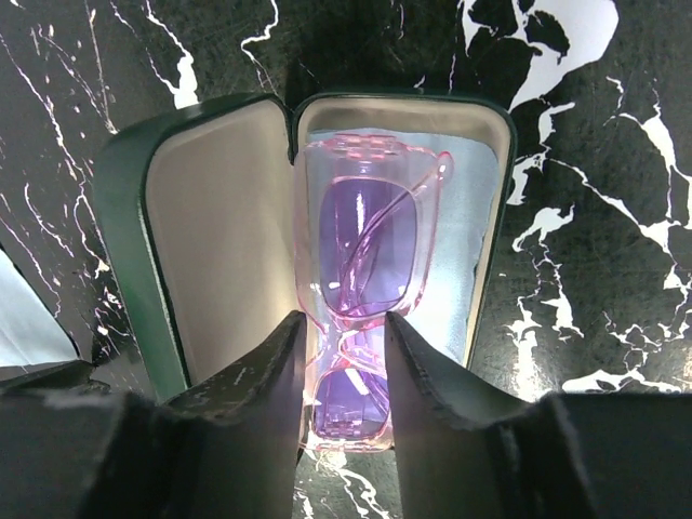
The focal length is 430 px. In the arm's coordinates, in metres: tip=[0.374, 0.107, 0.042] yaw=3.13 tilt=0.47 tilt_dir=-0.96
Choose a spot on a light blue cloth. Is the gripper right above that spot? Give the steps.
Light blue cloth: pixel (440, 316)
Going straight down, the gripper lands at: (345, 319)
Offset right in the image ≈ 0.031 m
Offset up in the image ≈ -0.014 m
Image right, in the arm's axes = (cos(yaw), sin(yaw)) = (cos(3.13), sin(3.13)) = (-1.000, 0.012)
Image up, in the arm's axes = (-sin(yaw), cos(yaw)) = (-0.012, -1.000)
Move = offset right · image right + offset up · image up = 0.031 · (-1.000, 0.012) + (-0.014) · (-0.012, -1.000) = (-0.031, 0.014) m
Goal = tip + move = (0.374, 0.107) + (-0.031, 0.014) = (0.343, 0.121) m
Distance to move = √((-0.031)² + 0.014²) = 0.034 m
Lined up (within 0.02 m)? 0.034 ≥ 0.02, so no
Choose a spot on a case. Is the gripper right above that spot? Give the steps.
Case: pixel (193, 183)
Going straight down, the gripper lands at: (345, 319)
Offset right in the image ≈ -0.026 m
Offset up in the image ≈ 0.058 m
Image right, in the arm's axes = (cos(yaw), sin(yaw)) = (cos(3.13), sin(3.13)) = (-1.000, 0.012)
Image up, in the arm's axes = (-sin(yaw), cos(yaw)) = (-0.012, -1.000)
Move = offset right · image right + offset up · image up = -0.026 · (-1.000, 0.012) + 0.058 · (-0.012, -1.000) = (0.025, -0.058) m
Goal = tip + move = (0.374, 0.107) + (0.025, -0.058) = (0.399, 0.049) m
Distance to move = √(0.025² + (-0.058)²) = 0.063 m
Lined up (within 0.02 m)? 0.063 ≥ 0.02, so no
